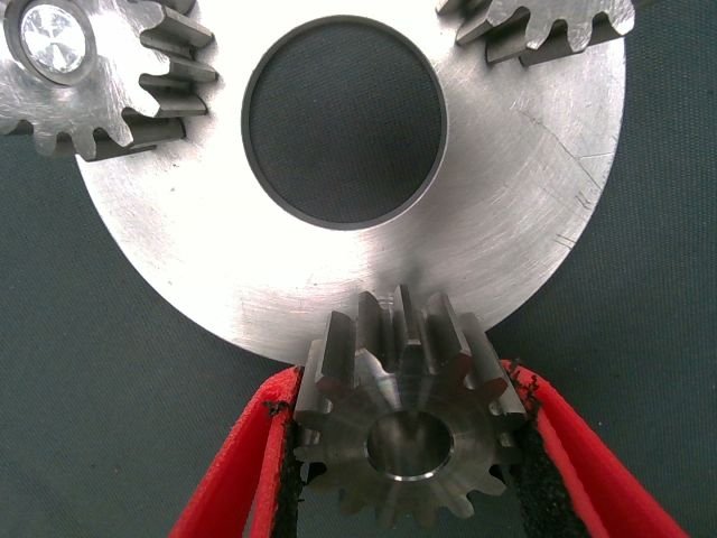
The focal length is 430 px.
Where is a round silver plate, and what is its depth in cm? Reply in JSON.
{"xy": [260, 275], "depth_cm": 11.9}
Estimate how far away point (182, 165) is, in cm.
10.8
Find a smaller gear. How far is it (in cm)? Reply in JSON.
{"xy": [409, 408], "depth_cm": 7.5}
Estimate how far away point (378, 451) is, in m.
0.081
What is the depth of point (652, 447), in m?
0.147
